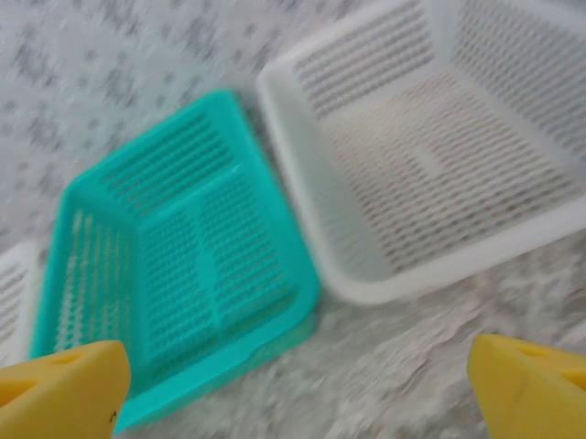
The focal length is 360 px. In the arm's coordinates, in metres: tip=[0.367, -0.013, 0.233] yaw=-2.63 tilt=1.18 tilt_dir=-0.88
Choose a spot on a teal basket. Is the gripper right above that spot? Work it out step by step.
Teal basket: pixel (174, 247)
Where the gripper would land: below the image
Error right in the image ≈ -0.262 m
Error up in the image ≈ 0.244 m
Image right, in the arm's axes = (cos(yaw), sin(yaw)) = (cos(-2.63), sin(-2.63)) = (-0.872, -0.490)
Image up, in the arm's axes = (-sin(yaw), cos(yaw)) = (0.490, -0.872)
Move = error right × image right + error up × image up = -0.262 × (-0.872, -0.490) + 0.244 × (0.490, -0.872) = (0.348, -0.084) m
New position = tip + move = (0.367, -0.013) + (0.348, -0.084) = (0.715, -0.097) m
Length of the move = √(0.348² + (-0.084)²) = 0.358 m
Lined up (within 0.02 m)? 0.358 ≥ 0.02, so no
